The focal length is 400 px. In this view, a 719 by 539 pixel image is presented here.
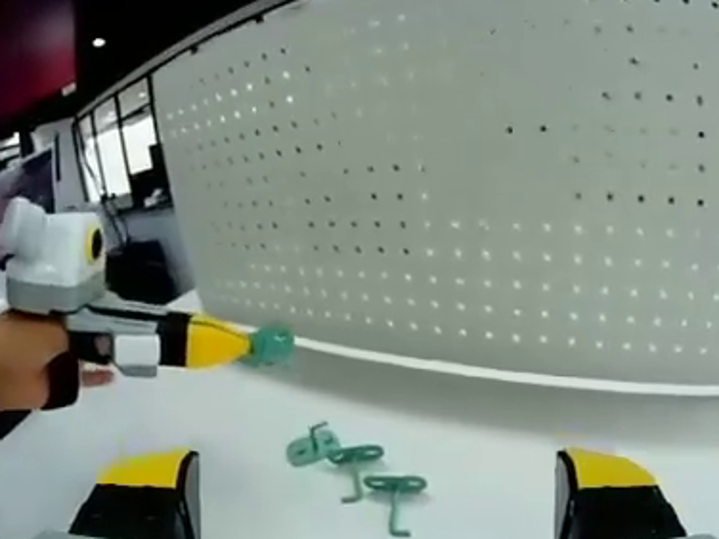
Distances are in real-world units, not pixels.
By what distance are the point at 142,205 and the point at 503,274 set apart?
9.429 feet

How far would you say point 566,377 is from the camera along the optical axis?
0.331 metres

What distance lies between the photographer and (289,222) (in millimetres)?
427

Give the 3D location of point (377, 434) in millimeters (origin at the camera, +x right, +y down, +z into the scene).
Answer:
(15, 141, 325)

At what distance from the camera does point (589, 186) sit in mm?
266

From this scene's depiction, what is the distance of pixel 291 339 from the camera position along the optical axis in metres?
0.295

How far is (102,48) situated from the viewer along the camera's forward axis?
11.953 feet

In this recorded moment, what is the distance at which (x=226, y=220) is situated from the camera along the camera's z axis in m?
0.479

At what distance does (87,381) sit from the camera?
278 millimetres

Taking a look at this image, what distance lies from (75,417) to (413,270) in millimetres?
436

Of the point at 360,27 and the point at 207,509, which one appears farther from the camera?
the point at 360,27

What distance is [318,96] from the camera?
35.3cm

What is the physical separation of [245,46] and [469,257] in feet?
1.029

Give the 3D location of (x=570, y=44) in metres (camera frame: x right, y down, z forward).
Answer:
(0.152, -0.165, 0.232)

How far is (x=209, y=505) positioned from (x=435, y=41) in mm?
409

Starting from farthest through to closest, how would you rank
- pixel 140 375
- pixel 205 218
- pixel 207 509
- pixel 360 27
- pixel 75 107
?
pixel 75 107 > pixel 205 218 > pixel 360 27 > pixel 207 509 > pixel 140 375

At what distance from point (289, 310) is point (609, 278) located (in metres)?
0.347

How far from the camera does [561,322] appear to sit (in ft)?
1.039

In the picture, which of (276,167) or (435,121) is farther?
(276,167)

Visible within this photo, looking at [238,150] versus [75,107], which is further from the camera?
[75,107]

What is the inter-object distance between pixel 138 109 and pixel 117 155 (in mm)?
765

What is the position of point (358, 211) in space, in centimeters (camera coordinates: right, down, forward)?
(-0.1, -5.5, 37.9)

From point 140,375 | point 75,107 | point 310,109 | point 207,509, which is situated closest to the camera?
point 140,375
